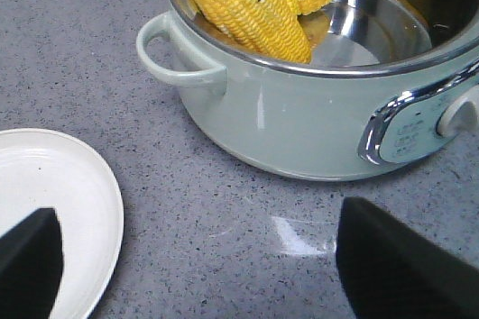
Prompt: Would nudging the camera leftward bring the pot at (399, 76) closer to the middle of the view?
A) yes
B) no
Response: B

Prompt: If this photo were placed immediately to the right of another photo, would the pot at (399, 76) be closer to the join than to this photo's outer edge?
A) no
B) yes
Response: A

